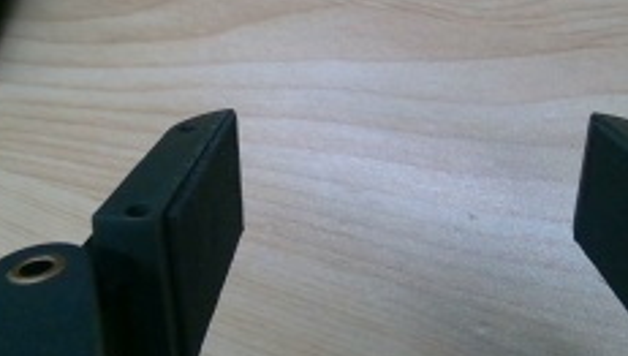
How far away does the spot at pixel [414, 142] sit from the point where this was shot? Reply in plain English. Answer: Somewhere near 0.162 m.
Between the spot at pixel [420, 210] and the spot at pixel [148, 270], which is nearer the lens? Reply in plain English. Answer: The spot at pixel [148, 270] is in front.
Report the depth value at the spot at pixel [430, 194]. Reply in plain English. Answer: Looks like 0.155 m.
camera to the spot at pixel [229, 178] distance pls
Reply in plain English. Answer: Estimated at 0.101 m.
